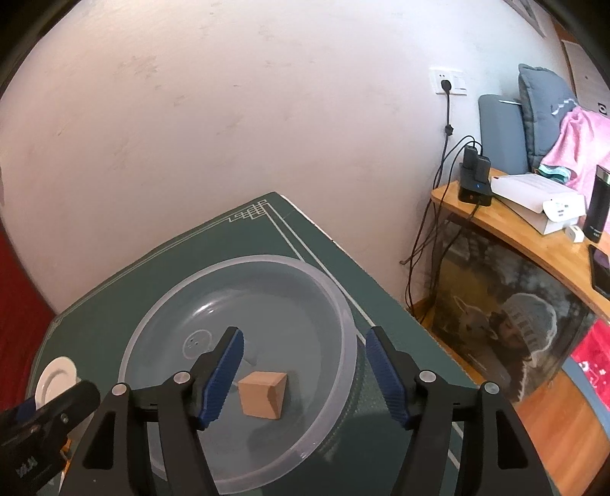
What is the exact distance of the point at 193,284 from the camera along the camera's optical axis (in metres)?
0.237

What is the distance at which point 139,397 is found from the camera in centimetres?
6.1

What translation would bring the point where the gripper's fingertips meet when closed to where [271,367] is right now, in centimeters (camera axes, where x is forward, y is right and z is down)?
(4.5, -2.9, 4.2)

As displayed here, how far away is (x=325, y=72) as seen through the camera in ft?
1.221

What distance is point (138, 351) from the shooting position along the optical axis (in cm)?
18.2

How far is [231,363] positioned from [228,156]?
1.429ft

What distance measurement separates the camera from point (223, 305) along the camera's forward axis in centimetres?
23.8

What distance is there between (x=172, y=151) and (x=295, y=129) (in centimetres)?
25.7

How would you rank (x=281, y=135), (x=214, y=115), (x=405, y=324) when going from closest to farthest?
1. (x=405, y=324)
2. (x=214, y=115)
3. (x=281, y=135)

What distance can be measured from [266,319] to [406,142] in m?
0.562

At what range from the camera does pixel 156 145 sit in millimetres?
349

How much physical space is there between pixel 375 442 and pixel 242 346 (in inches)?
4.02

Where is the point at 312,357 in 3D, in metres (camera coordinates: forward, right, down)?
(0.171, 0.004, 0.069)

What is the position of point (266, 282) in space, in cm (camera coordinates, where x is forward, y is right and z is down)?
(23.3, -4.0, 1.4)

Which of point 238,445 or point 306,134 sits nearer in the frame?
point 238,445

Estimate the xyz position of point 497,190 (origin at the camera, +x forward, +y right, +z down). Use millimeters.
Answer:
(409, 463, -188)

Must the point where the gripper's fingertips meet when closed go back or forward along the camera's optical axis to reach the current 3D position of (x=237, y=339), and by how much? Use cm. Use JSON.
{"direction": "back", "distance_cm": 2.4}

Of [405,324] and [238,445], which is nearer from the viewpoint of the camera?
[238,445]

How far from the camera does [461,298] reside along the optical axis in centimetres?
60.4

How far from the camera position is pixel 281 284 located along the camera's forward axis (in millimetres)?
224

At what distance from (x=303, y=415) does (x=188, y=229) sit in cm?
45.2

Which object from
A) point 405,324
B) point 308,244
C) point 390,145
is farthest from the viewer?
point 390,145

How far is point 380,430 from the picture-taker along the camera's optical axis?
11.8cm

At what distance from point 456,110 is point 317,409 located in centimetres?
81.2

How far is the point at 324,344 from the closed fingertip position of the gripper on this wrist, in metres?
0.046

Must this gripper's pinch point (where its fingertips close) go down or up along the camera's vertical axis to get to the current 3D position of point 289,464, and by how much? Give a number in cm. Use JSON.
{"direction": "down", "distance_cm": 6.2}

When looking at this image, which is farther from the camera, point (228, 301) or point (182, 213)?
point (182, 213)
